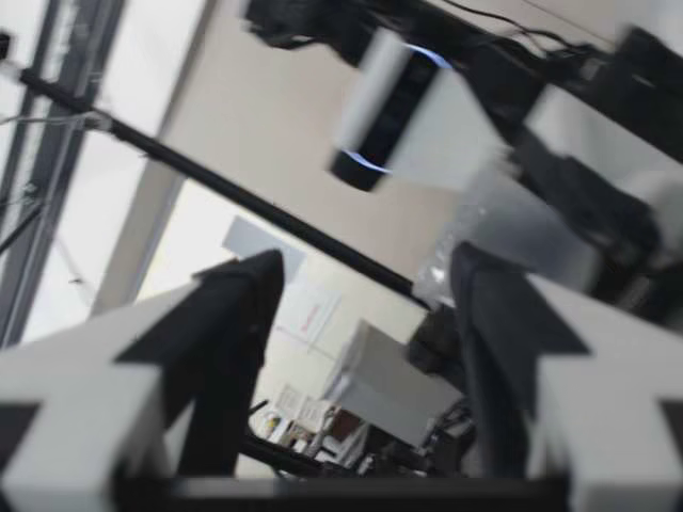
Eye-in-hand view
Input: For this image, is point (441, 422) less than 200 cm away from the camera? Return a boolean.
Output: True
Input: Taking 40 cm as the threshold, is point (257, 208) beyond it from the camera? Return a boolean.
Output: True
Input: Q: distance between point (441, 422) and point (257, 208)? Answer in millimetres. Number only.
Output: 438
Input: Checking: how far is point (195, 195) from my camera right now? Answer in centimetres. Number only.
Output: 338.3
